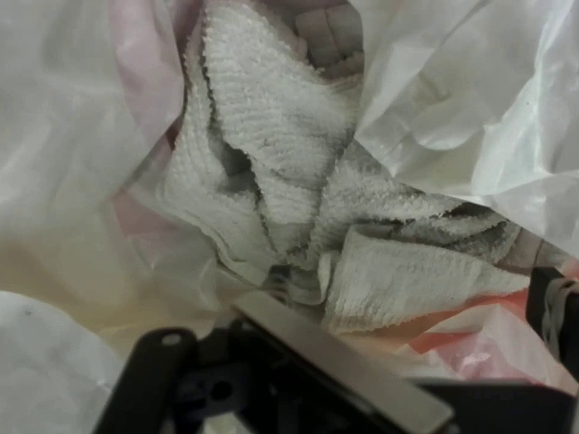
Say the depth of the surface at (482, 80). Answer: The camera is 13.0 centimeters from the surface at (482, 80).
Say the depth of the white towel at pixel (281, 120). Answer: The camera is 19.2 centimeters from the white towel at pixel (281, 120).
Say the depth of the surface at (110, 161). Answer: The camera is 18.2 centimeters from the surface at (110, 161).
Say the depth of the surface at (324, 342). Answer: The camera is 9.5 centimeters from the surface at (324, 342).
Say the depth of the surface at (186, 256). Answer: The camera is 23.7 centimeters from the surface at (186, 256).
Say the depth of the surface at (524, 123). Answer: The camera is 14.1 centimeters from the surface at (524, 123).
